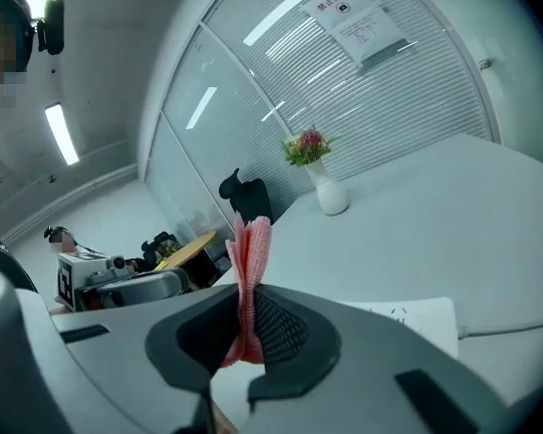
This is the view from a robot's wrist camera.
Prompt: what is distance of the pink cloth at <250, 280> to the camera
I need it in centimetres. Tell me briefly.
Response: Seen from the camera, the pink cloth at <250, 280> lies at a depth of 9.5 centimetres.

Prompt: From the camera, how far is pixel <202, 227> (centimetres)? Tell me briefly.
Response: Relative to the camera, pixel <202, 227> sits at a depth of 210.9 centimetres.

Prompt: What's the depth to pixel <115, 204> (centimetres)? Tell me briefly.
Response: Pixel <115, 204> appears at a camera distance of 237.6 centimetres.

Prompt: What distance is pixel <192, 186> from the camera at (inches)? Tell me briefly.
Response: Pixel <192, 186> has a depth from the camera of 70.3 inches.

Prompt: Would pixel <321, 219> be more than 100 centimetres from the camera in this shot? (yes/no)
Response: No.

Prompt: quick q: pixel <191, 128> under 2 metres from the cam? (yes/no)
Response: Yes.

